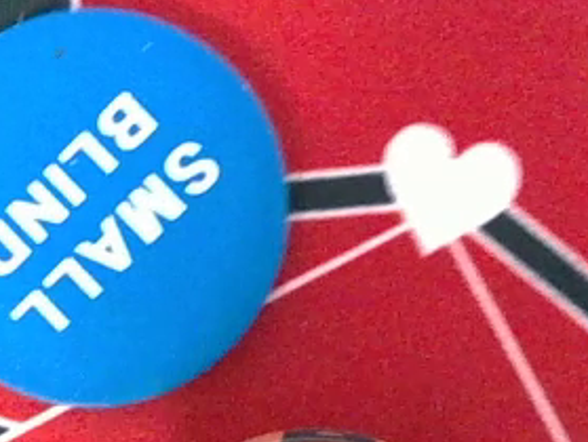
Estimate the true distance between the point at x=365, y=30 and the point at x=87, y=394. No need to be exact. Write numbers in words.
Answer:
fifty-seven millimetres
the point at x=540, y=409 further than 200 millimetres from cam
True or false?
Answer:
false
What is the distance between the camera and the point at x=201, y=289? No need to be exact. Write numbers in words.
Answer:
one hundred millimetres
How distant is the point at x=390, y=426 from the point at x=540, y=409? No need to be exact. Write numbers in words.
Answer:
nineteen millimetres
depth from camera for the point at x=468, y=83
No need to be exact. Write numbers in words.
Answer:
one hundred three millimetres
